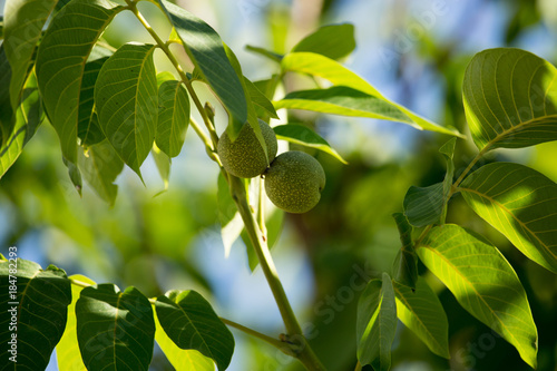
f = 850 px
need distance the green walnut near column 294, row 182 to the green leaf near column 353, row 84
I need it in m.
approx 0.107m
How far away from the viewer does the spot at pixel column 60, row 283 sit, in m?
About 0.528m from the camera.
Give the depth of the green leaf near column 353, row 84 relative to the camera. I need it in m.
I'd say 0.621m.
how far apart the spot at pixel column 60, row 283 and the spot at pixel column 86, row 1
I need it in m.
Around 0.172m.
I want to know how far the green walnut near column 294, row 182 is from the camera. I need it in m.
Approximately 0.555m.
So how far away from us is the spot at pixel column 86, row 1 in this picture, in m?
The depth is 0.507m.
Does the camera see the spot at pixel column 88, row 164 at a greater distance than the spot at pixel column 536, row 234?
yep
